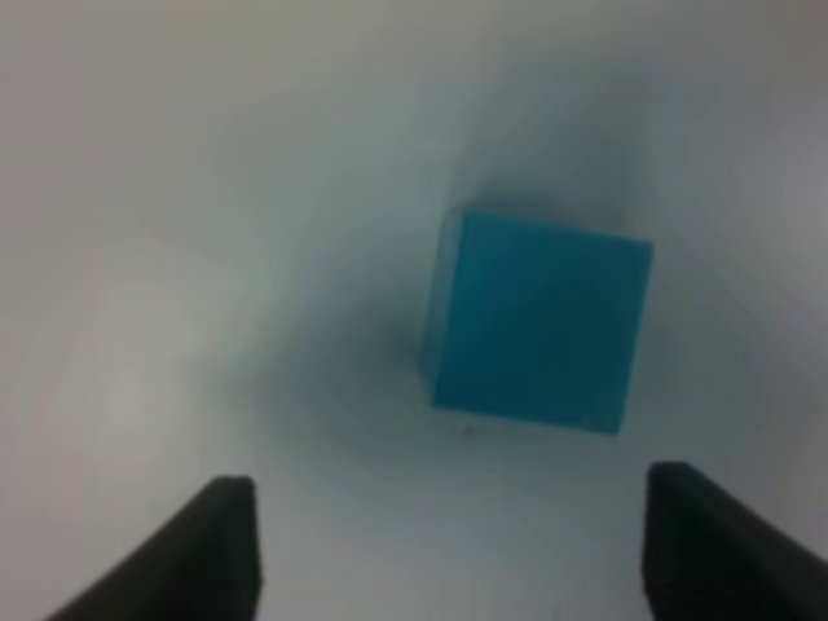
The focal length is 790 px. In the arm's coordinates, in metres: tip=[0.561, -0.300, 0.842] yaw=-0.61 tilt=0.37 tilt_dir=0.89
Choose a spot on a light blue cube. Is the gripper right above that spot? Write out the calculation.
Light blue cube: pixel (537, 325)
Where the gripper would land: (406, 419)
Error right in the picture ≈ 0.024 m
Error up in the picture ≈ 0.027 m
Picture right, in the arm's axes = (cos(yaw), sin(yaw)) = (cos(-0.61), sin(-0.61)) = (0.820, -0.573)
Picture up, in the arm's axes = (-sin(yaw), cos(yaw)) = (0.573, 0.820)
Move = error right × picture right + error up × picture up = 0.024 × (0.820, -0.573) + 0.027 × (0.573, 0.820) = (0.035, 0.008) m
Target = tip + move = (0.561, -0.300) + (0.035, 0.008) = (0.596, -0.292) m
Distance to move = √(0.035² + 0.008²) = 0.036 m
Lined up (within 0.02 m)? 0.036 ≥ 0.02, so no
